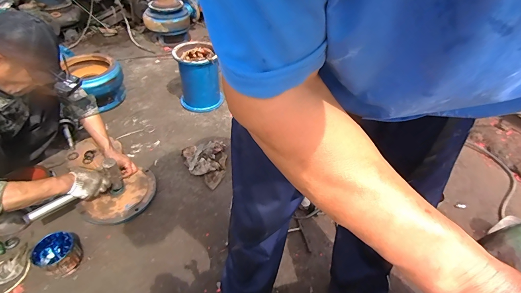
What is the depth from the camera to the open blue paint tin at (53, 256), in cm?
100.3
